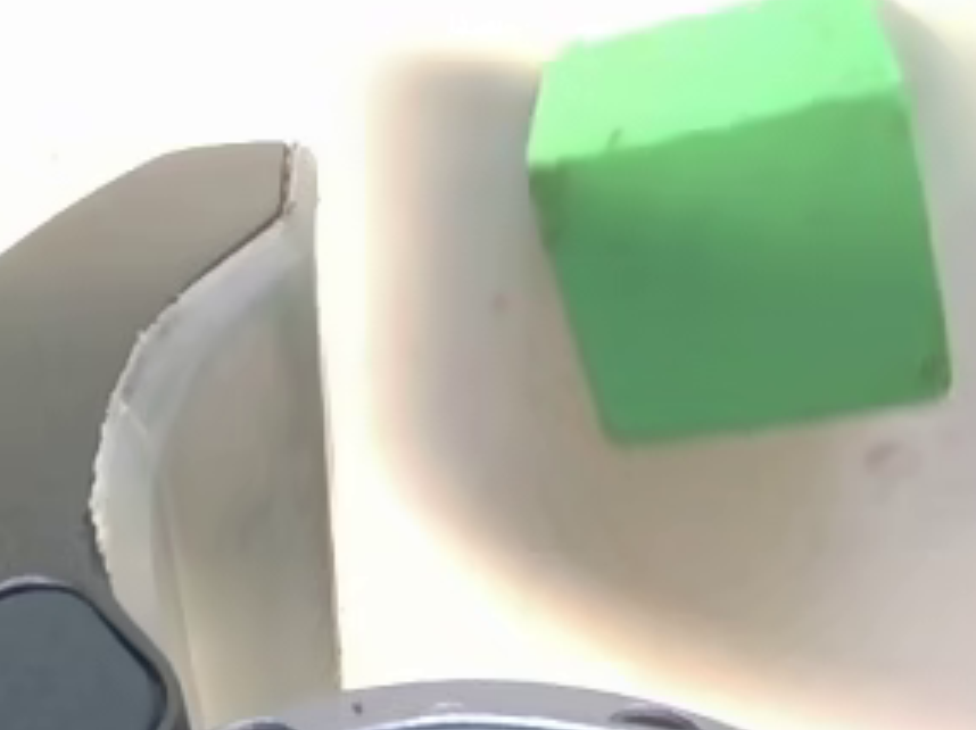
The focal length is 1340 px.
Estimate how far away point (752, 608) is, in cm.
21.8
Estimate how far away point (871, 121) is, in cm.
13.5
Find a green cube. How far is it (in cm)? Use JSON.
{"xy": [725, 158], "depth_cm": 14.0}
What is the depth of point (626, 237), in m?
0.147
